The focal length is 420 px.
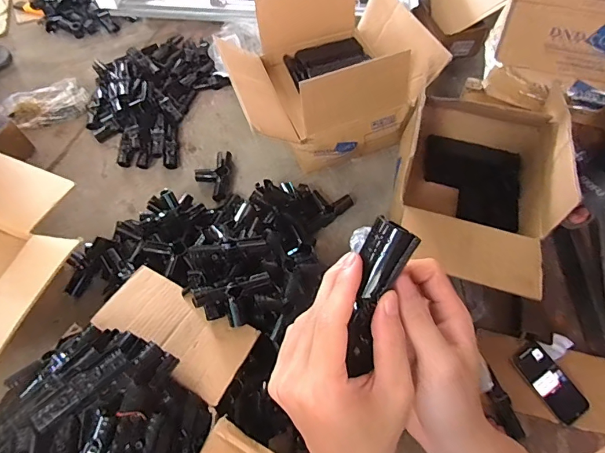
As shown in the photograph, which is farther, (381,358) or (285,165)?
(285,165)

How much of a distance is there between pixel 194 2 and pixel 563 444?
135.4 centimetres

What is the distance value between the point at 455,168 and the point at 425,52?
293 millimetres

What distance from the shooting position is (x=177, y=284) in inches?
30.37

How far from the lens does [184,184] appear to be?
103.0 cm

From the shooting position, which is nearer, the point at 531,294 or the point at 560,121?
the point at 531,294

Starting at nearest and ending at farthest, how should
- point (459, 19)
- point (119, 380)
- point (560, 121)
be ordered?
point (119, 380), point (560, 121), point (459, 19)

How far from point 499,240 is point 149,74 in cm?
95.9

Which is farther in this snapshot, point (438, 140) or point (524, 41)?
point (438, 140)

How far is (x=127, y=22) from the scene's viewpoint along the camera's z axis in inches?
53.78

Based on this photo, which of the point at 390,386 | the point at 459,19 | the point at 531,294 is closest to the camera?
the point at 390,386

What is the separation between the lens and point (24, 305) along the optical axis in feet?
2.28

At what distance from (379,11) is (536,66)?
16.57 inches

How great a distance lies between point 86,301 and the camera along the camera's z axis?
86.6cm

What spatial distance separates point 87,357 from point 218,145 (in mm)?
644

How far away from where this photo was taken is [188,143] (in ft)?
3.61

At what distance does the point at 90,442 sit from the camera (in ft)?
1.81

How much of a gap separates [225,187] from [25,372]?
21.13 inches

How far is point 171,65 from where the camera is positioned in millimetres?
1158

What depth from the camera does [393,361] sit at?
27.1 cm

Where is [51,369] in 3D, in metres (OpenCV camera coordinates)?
(-0.369, 0.211, 0.628)

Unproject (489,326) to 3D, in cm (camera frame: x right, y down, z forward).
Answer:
(37.1, 19.8, 82.9)

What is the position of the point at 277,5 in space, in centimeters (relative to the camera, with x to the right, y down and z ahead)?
(-6.1, -55.4, 103.9)
